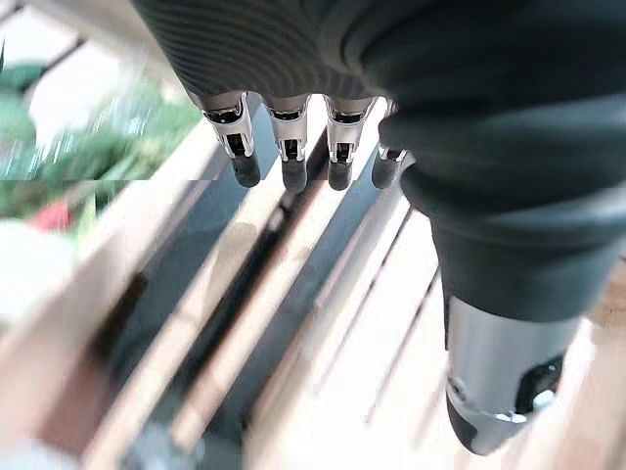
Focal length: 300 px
[request] Please report the distance between the lens and point (423, 407). Roughly is fine.
[reply] Maybe 40 centimeters.
[request] please estimate depth for point (432, 338)
Roughly is fine.
[reply] 41 centimeters.
[request] Find the distance between point (590, 399) and the camera. Roughly is fine.
[reply] Its depth is about 43 centimeters.
[request] Which object, point (416, 273) or point (32, 326), has more distance to the camera?
[reply] It's point (416, 273).
[request] From the viewpoint of this shot, is point (543, 358) under 10 centimeters away? (yes/no)
[reply] yes
[request] how far away is point (406, 392) from the camera in this shot
Roughly is fine.
[reply] Its depth is about 39 centimeters.
